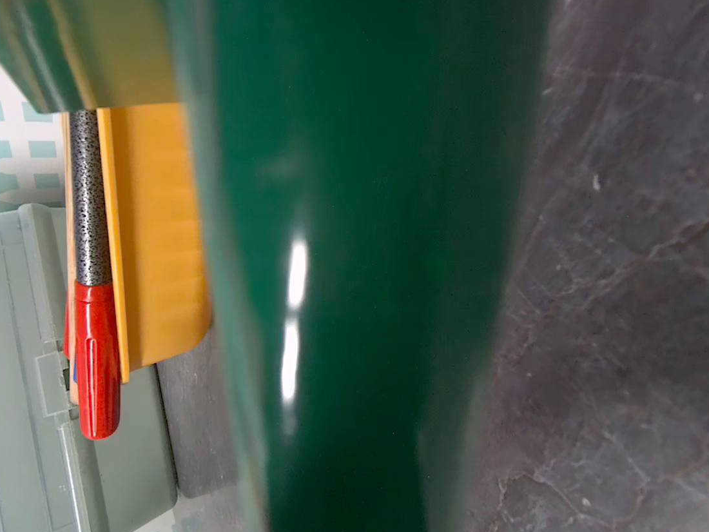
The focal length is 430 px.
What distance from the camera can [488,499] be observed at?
0.471 ft

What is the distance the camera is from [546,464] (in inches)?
4.88

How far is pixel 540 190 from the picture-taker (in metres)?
0.114

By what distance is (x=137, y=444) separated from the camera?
0.568 metres

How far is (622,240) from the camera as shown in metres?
0.100

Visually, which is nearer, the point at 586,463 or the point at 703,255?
the point at 703,255

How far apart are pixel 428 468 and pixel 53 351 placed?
1.846 feet

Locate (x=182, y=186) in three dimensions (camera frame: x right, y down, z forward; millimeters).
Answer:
(-105, -45, 260)

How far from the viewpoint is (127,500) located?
1.800ft

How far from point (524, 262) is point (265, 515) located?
8.7cm

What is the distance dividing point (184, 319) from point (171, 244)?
64mm

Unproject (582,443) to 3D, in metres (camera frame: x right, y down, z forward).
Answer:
(0.059, 0.043, 0.115)

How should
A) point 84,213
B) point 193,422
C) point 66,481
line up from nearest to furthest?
point 84,213, point 193,422, point 66,481

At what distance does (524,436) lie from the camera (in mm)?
128

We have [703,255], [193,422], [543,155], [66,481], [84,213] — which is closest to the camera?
[703,255]

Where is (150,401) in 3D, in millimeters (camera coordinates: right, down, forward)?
(-280, 172, 588)

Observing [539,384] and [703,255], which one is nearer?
[703,255]

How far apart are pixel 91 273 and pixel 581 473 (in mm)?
283

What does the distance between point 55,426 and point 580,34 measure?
63.3cm

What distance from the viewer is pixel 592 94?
10.0cm

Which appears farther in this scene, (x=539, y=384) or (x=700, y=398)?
(x=539, y=384)

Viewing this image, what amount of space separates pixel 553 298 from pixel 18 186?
73.7cm

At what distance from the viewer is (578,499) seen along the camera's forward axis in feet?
0.387
